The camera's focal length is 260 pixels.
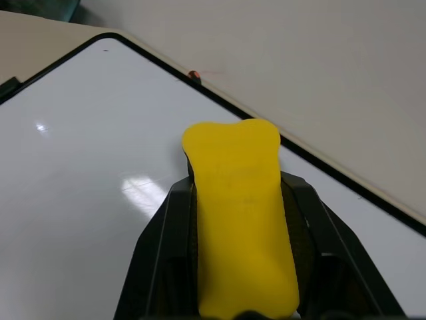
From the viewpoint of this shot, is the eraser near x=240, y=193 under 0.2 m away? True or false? true
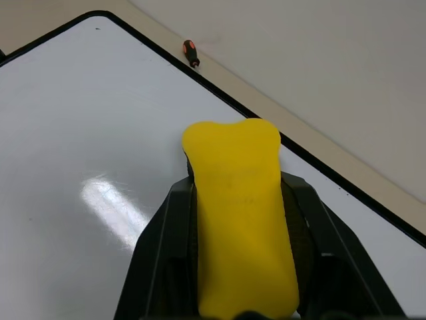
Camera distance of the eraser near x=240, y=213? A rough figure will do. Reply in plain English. Roughly 0.08 m.
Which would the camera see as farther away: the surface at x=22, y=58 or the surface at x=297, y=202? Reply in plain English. Probably the surface at x=22, y=58.
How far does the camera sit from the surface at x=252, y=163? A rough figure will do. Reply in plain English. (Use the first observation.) About 0.09 m.
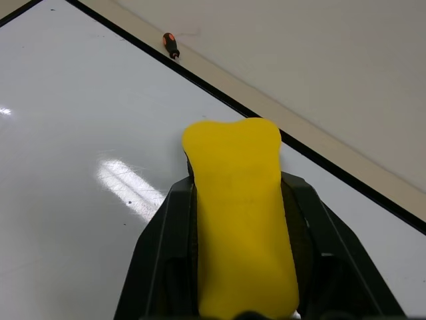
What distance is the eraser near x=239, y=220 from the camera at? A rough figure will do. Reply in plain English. Maybe 0.08 m.
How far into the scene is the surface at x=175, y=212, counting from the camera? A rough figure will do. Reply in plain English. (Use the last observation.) 0.07 m or so.
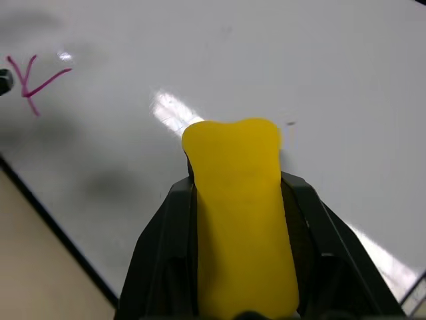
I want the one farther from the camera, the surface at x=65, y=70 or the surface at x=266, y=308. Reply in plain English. The surface at x=65, y=70, by depth.
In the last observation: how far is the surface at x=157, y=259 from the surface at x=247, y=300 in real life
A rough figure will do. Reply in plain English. approx 0.03 m
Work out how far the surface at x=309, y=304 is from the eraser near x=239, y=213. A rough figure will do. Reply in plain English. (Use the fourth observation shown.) About 0.03 m apart.
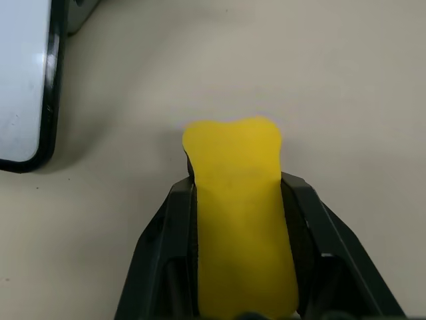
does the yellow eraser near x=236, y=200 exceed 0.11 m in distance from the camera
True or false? false
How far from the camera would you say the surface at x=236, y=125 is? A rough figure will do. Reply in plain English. Somewhere near 0.10 m.
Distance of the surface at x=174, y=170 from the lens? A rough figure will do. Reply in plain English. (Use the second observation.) Maybe 0.12 m.
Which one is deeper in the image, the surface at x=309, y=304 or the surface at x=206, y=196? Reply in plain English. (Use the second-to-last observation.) Looks like the surface at x=206, y=196.
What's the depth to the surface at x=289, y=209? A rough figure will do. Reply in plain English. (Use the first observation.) 0.08 m from the camera.
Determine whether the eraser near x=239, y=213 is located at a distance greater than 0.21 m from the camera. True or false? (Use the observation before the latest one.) false
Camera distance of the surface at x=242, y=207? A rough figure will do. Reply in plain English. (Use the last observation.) Maybe 0.08 m.
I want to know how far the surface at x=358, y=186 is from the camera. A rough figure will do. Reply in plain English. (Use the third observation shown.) 0.12 m, roughly.
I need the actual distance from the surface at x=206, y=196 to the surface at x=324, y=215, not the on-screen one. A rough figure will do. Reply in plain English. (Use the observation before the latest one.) 0.04 m
